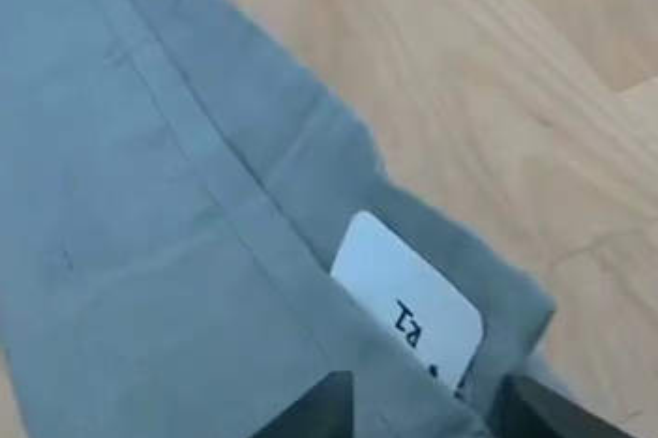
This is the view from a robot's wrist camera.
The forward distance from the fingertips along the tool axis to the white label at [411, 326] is 4.7 cm.
